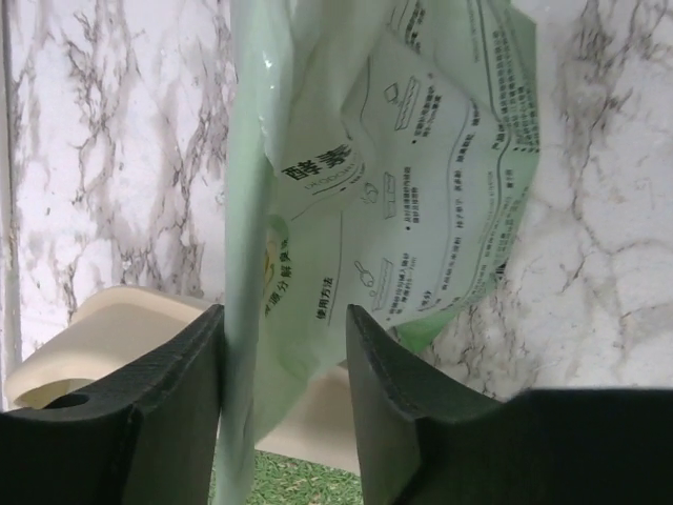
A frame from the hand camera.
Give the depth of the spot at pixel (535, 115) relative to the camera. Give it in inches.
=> 11.3 inches
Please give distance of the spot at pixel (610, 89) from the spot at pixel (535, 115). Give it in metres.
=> 0.047 metres
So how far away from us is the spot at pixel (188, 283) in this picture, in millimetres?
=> 397 millimetres
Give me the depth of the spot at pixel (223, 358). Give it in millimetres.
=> 124 millimetres
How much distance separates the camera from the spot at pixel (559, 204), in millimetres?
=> 303 millimetres
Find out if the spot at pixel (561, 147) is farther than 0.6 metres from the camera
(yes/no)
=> no
